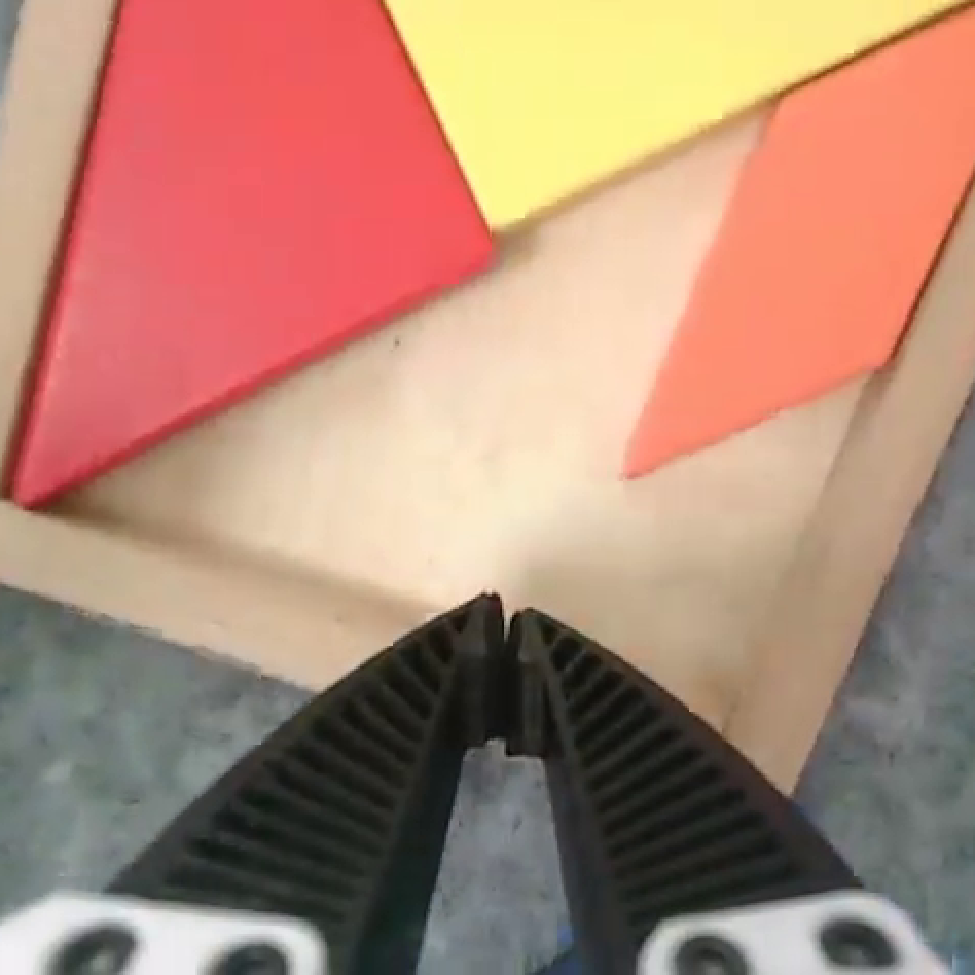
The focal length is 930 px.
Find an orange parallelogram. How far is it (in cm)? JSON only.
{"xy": [836, 243], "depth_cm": 11.7}
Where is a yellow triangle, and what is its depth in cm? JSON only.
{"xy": [661, 58], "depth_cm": 10.9}
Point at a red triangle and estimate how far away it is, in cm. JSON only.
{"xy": [260, 217], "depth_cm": 11.0}
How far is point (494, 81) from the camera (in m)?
0.109
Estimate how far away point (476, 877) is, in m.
0.137
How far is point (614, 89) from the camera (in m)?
0.110
